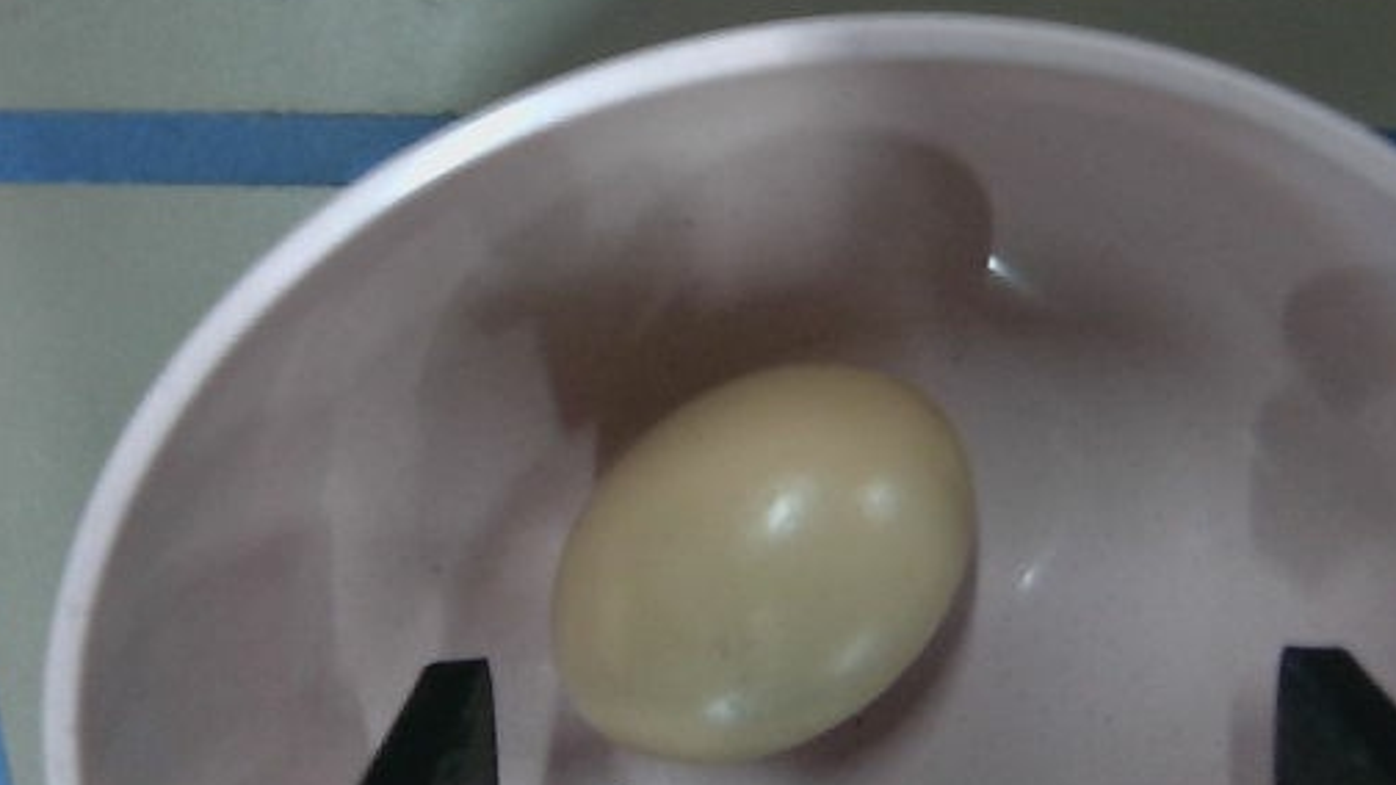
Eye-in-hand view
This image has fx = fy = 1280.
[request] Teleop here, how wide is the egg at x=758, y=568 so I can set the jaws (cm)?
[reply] My estimate is 5.5 centimeters.
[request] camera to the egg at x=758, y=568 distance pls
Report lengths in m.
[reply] The depth is 0.145 meters.
